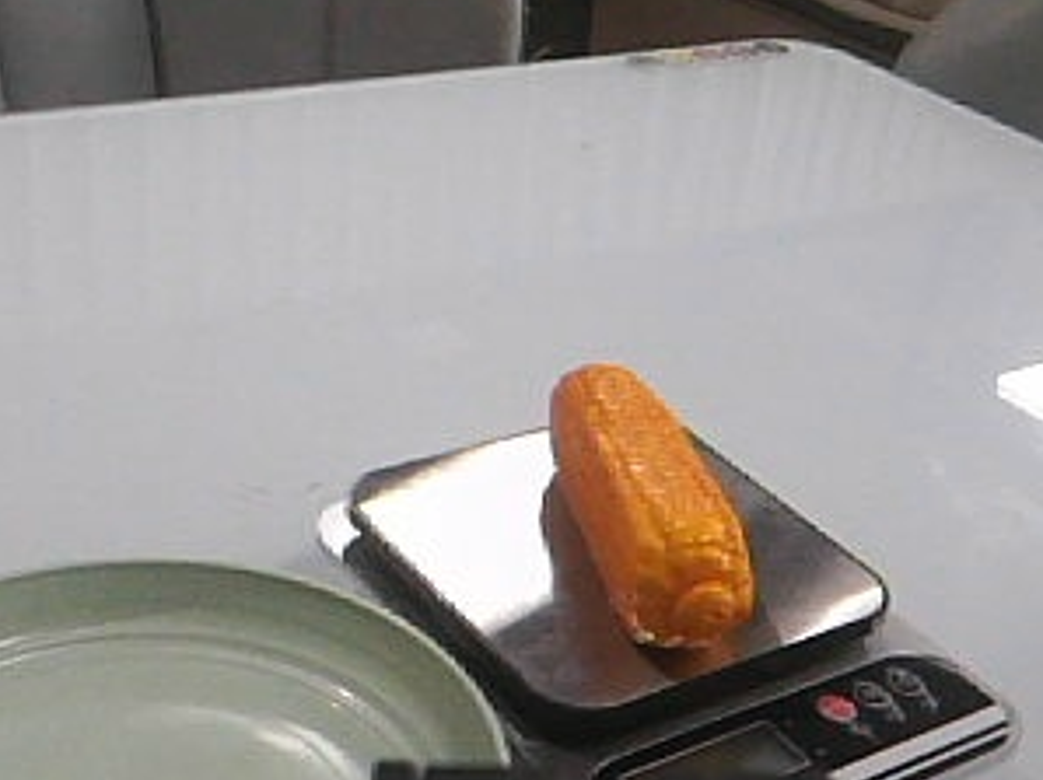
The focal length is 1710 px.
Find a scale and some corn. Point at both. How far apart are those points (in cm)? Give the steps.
Scale: pixel (463, 540), depth ≈ 54.0 cm
Corn: pixel (659, 522), depth ≈ 49.2 cm
Gap across the image ≈ 6.1 cm
Depth gap = 54.0 - 49.2 = 4.8 cm
Distance = sqrt(gap across the image^2 + depth gap^2) = sqrt(6.1^2 + 4.8^2) = 7.8 cm
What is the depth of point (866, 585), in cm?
54.9
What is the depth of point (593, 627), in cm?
50.9
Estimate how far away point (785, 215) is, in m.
0.922
